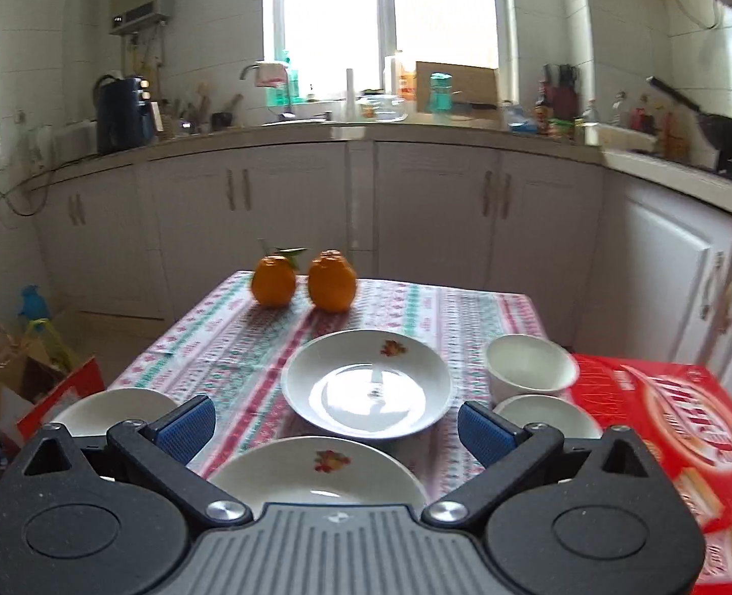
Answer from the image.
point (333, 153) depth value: 111cm
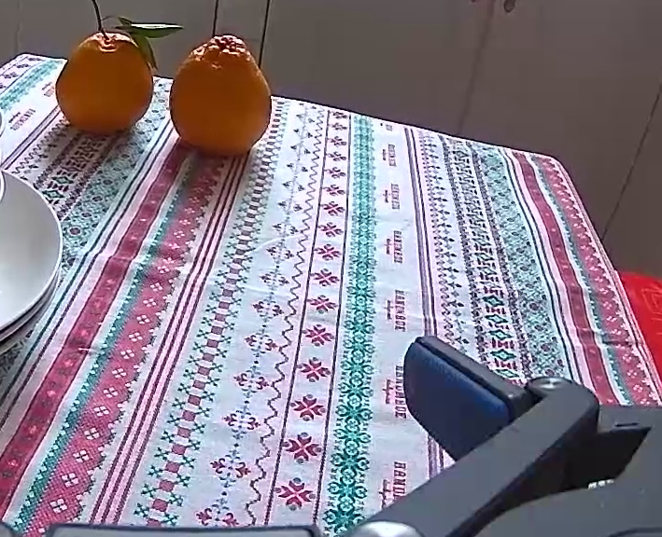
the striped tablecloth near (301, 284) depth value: 44cm
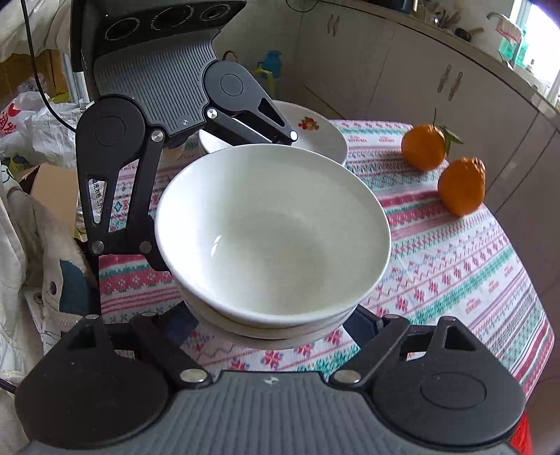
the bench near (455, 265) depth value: 27cm
